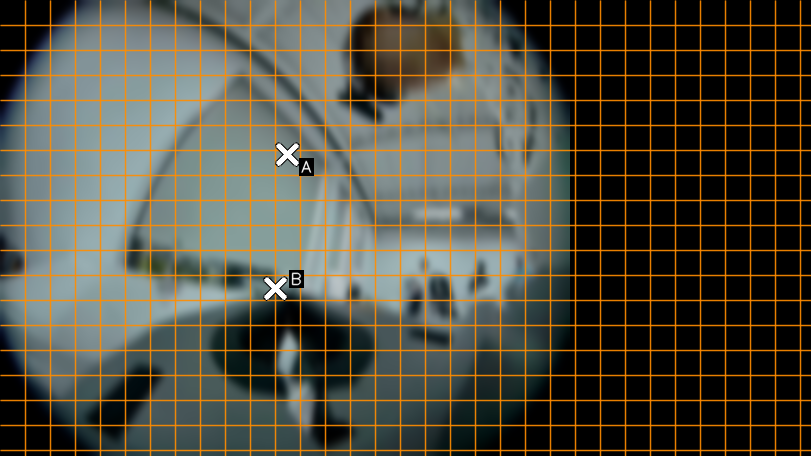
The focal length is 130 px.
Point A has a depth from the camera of 1.30 m.
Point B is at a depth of 1.73 m.
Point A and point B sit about 1.65 m from each other.
